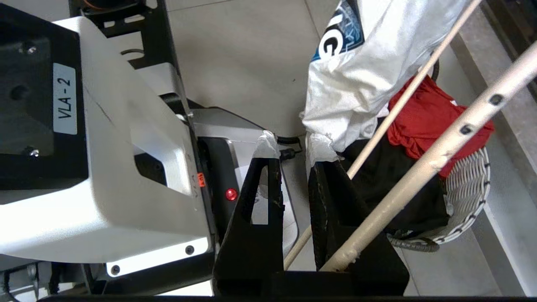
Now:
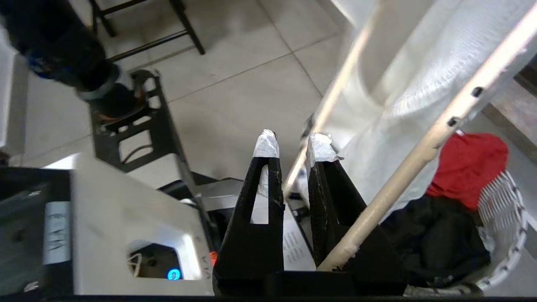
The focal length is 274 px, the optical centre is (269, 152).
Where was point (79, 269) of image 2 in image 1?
[88, 148]
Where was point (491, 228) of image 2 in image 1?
[454, 197]
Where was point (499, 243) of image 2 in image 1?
[458, 210]
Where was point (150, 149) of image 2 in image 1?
[141, 54]
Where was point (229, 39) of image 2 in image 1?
out of view
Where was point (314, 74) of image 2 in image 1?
[318, 18]
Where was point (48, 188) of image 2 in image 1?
[49, 47]
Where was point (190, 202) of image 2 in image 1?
[183, 119]
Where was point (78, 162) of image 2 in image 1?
[83, 27]
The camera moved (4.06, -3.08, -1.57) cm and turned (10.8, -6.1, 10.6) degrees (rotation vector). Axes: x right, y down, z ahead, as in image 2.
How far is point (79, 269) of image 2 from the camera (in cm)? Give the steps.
Match in image 1: (88, 148)
Lens distortion: small
Corrected for the turn = (88, 148) rotated by (-10.8, 6.1, -10.6) degrees = (130, 228)
Disparity in x = 130 - 79 = 51 px
Pixels from centre = 130 - 269 = -139 px
Depth = (focal length * move right - pixels from centre * move ahead) / disparity = (274 * 4.06 - (-139) * (-1.57)) / 51 = (1112.44 - 218.23) / 51 = 894.21 / 51 = 17.5 cm
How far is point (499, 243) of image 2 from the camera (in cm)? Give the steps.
Match in image 1: (458, 210)
Lens distortion: small
Corrected for the turn = (458, 210) rotated by (-10.8, 6.1, -10.6) degrees = (530, 230)
Disparity in x = 530 - 499 = 31 px
Pixels from centre = 530 - 269 = 261 px
Depth = (focal length * move right - pixels from centre * move ahead) / disparity = (274 * 4.06 - 261 * (-1.57)) / 31 = (1112.44 - (-409.77)) / 31 = 1522.21 / 31 = 49.1 cm
